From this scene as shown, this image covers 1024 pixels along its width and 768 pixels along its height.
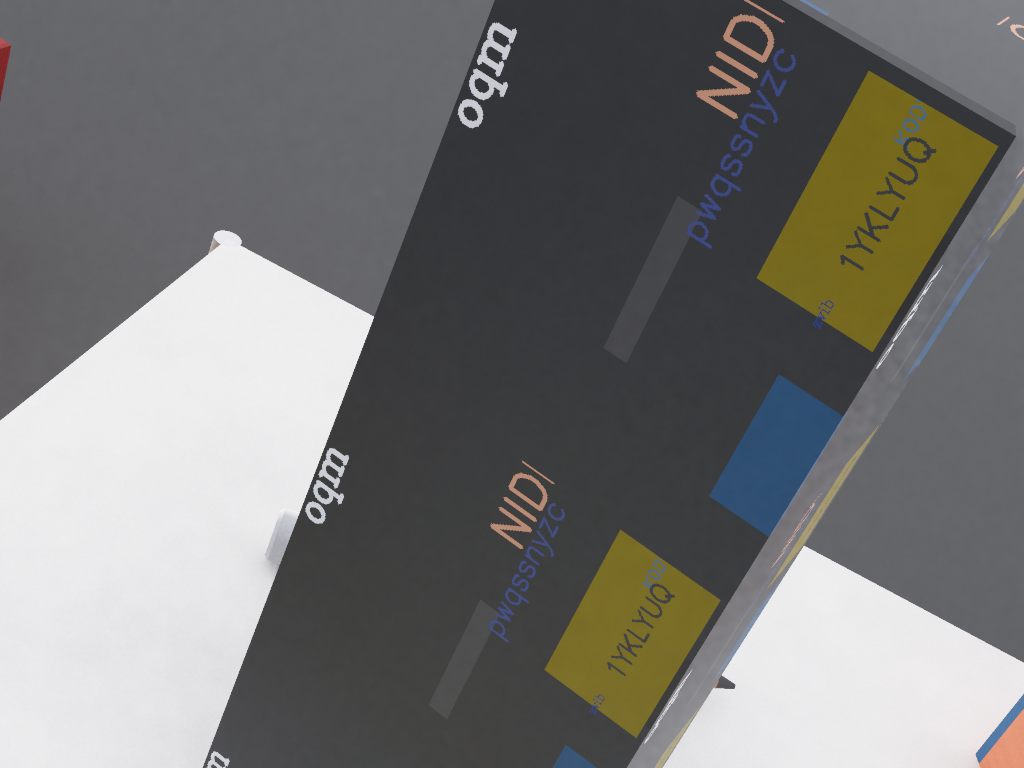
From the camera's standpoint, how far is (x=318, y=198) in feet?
10.922

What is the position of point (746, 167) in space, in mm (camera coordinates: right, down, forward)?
(30, -27, 201)

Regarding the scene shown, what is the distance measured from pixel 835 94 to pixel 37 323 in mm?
2639

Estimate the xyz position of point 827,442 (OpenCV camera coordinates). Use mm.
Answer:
(41, 8, 209)

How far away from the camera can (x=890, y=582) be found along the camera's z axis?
117.53 inches

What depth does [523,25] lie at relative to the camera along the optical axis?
8.25 inches

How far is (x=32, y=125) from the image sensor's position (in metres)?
3.160

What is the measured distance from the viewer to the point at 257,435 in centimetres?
42.8

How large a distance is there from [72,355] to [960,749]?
7.850ft

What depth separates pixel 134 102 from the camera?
336.7 centimetres

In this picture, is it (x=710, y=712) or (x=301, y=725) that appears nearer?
(x=301, y=725)

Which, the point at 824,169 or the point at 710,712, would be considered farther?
the point at 710,712

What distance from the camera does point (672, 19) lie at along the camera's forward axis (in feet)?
0.652

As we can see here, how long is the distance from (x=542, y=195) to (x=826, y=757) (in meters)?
0.239

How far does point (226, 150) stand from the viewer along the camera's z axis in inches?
131.81

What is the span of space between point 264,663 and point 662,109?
0.130 m

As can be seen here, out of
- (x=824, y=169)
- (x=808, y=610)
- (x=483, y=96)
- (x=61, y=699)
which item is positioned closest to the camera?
(x=824, y=169)

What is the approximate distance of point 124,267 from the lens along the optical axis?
9.523 ft

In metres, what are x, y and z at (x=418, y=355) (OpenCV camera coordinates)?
(-0.014, -0.004, 0.238)

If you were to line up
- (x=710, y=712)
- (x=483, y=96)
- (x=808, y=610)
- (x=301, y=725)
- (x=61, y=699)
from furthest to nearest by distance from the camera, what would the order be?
(x=808, y=610)
(x=710, y=712)
(x=61, y=699)
(x=301, y=725)
(x=483, y=96)

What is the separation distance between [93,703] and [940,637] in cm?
24.9

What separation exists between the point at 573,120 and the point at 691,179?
0.71 inches
